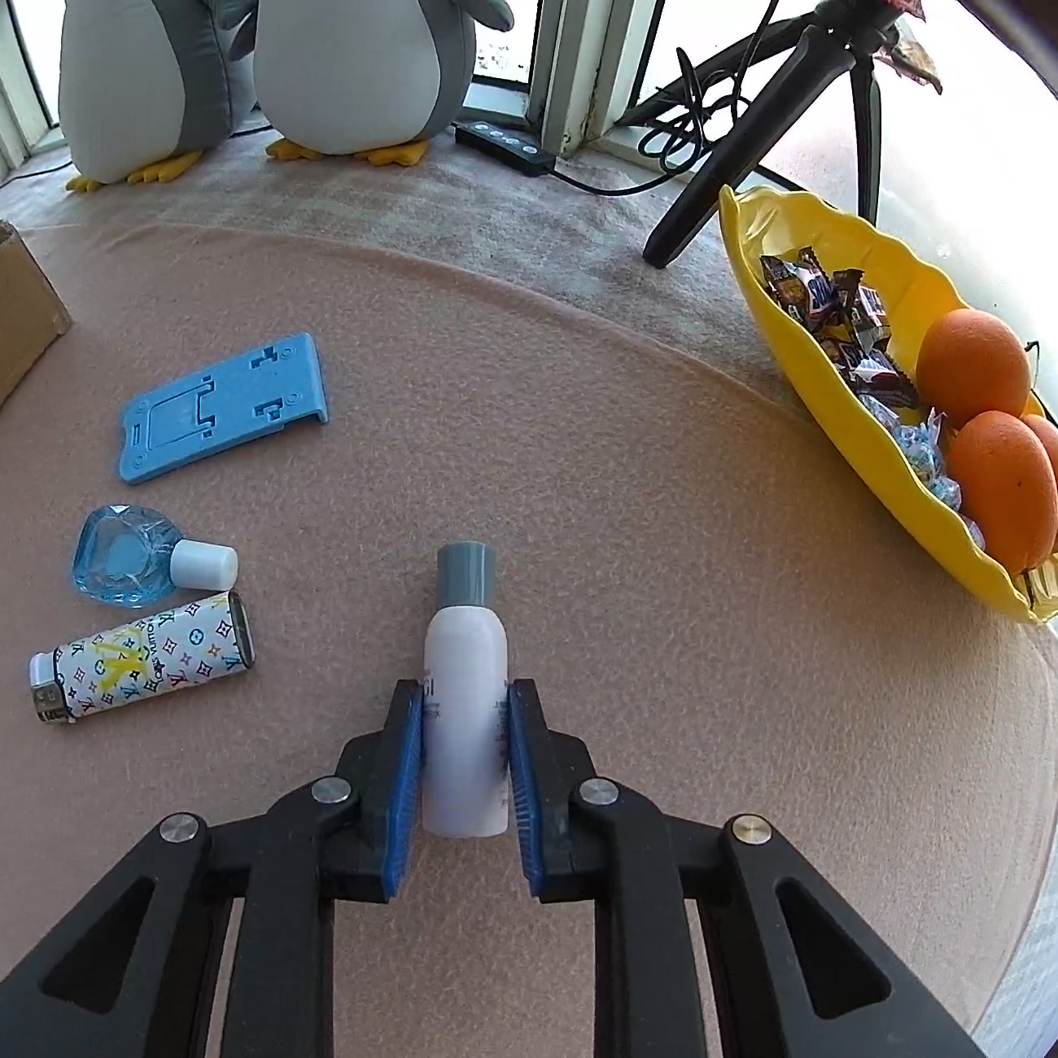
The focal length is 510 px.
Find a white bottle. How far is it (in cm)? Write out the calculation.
Pixel: (467, 700)
Edge pixels: (423, 690), (508, 690)
Size in pixels = 508 - 423 = 85 px
Actual size ~ 2.0 cm
Distance from the camera = focal length * actual size / size in pixels = 510 * 2.0 / 85 = 12.0 cm
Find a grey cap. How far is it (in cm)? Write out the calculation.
Pixel: (467, 571)
Edge pixels: (437, 575), (494, 575)
Size in pixels = 494 - 437 = 57 px
Actual size ~ 1.5 cm
Distance from the camera = focal length * actual size / size in pixels = 510 * 1.5 / 57 = 13.4 cm
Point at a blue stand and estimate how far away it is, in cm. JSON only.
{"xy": [225, 405], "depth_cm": 15.0}
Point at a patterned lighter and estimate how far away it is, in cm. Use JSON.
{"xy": [143, 656], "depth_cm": 11.9}
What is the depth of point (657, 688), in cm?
13.4
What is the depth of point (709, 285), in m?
0.194
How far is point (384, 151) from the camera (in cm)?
21.0
